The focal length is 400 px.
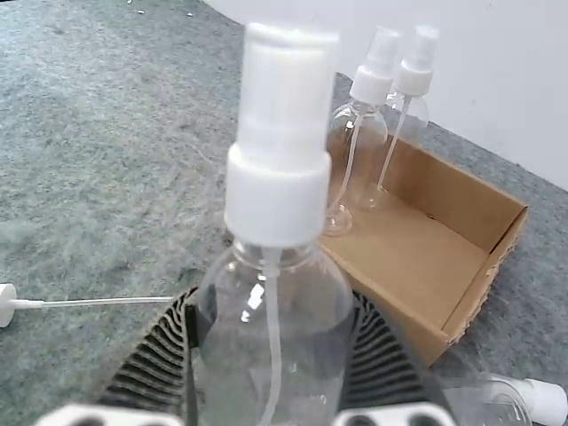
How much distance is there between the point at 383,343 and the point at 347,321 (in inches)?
0.46

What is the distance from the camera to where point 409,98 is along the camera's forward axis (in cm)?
31.4

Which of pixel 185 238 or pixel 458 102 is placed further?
pixel 458 102

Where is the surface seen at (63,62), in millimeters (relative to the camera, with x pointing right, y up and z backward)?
(-247, 171, -460)

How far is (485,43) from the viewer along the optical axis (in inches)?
16.85

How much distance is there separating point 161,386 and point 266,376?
31 mm

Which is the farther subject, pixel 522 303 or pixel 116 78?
pixel 116 78

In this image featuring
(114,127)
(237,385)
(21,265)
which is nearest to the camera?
(237,385)

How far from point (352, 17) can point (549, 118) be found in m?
0.26

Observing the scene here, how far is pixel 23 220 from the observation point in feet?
0.99

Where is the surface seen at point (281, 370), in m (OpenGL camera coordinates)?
(0.000, -0.043, -0.110)

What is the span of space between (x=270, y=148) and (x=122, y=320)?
215 millimetres

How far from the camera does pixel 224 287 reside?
0.11 meters

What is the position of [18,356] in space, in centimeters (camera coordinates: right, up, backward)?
(-15.3, -8.4, -23.4)

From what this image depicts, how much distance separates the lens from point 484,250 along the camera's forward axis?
362 mm

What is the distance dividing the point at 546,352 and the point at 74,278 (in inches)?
13.27

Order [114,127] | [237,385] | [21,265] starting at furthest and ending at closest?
[114,127] > [21,265] > [237,385]

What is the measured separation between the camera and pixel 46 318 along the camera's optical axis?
0.25 meters

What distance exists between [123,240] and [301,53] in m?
0.26

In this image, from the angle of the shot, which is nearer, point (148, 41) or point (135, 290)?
point (135, 290)

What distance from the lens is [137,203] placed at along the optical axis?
1.094 feet

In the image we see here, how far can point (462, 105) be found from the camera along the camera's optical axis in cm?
47.4

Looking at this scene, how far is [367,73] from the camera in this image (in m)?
0.27
